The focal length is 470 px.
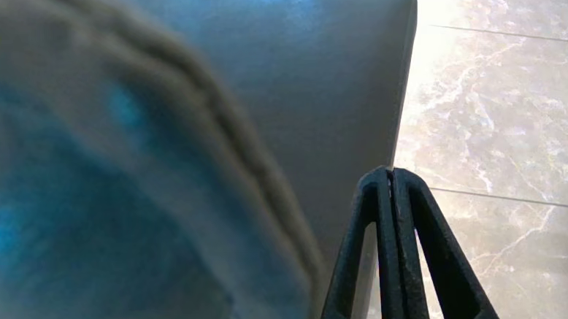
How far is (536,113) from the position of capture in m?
1.104

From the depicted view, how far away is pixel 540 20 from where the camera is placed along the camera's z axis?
4.402 ft

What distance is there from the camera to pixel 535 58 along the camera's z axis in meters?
1.238

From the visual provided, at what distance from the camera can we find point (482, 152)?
1042 mm

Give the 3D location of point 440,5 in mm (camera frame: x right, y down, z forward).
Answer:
(481, -470, 1430)

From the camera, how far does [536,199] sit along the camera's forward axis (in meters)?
0.940

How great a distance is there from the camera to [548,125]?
107.5cm

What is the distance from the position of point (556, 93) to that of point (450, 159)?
0.379 metres

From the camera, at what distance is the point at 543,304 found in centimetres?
79.0

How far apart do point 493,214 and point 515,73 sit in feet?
1.563

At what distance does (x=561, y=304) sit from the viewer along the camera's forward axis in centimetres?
78.5

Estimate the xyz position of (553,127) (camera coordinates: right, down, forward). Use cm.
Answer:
(65.2, -8.1, 107.0)

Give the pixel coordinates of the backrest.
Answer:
(66,231)
